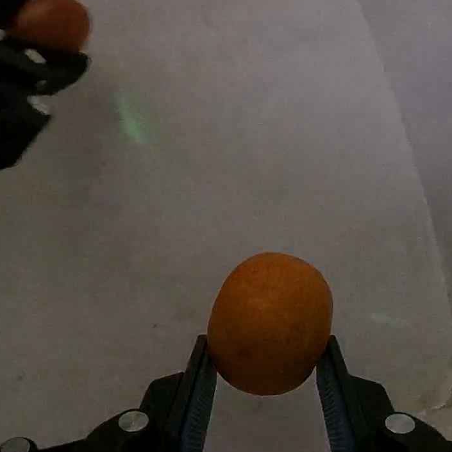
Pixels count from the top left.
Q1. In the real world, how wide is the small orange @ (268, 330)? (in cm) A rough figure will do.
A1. 3 cm or so.

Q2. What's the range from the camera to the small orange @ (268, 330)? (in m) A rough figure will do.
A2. Maybe 0.10 m.

